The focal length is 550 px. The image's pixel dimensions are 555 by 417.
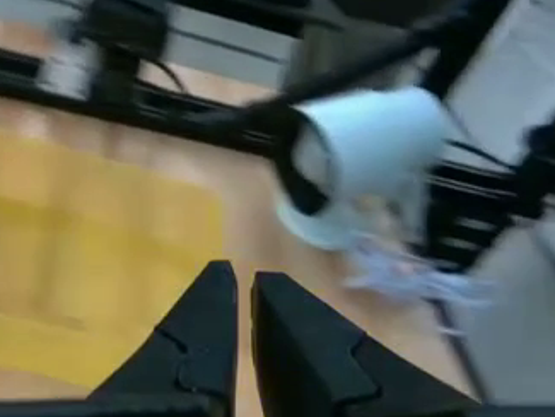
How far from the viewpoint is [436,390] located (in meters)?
0.064

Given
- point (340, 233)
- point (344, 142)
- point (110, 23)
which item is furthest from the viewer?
point (340, 233)

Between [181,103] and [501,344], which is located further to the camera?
[501,344]

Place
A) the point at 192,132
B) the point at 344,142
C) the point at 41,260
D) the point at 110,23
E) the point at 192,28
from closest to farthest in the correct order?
the point at 41,260
the point at 344,142
the point at 110,23
the point at 192,132
the point at 192,28

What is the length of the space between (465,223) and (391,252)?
22.2cm

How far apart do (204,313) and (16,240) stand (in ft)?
1.391

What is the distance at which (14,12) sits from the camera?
7.553 feet

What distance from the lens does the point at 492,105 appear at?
359.3 centimetres

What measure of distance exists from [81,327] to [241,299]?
36.8 cm

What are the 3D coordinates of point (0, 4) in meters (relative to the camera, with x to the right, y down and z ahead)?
(-1.241, -0.919, 2.307)

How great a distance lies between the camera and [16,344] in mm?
347

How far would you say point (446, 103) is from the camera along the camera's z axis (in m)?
0.680

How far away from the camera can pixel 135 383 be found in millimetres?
61

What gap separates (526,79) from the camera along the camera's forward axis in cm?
409.3

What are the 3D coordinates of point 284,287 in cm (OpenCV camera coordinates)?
(0.1, 1.3, 9.4)

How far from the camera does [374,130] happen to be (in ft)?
1.740

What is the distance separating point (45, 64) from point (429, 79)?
453 millimetres

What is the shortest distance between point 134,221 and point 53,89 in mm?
202

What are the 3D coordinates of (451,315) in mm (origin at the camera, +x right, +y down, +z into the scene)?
(173, 107, 591)

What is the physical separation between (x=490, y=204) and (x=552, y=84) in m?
3.842

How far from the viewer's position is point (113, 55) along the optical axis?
0.596 m

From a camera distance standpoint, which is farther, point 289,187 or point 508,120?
point 508,120

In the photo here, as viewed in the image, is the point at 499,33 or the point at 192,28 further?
the point at 192,28
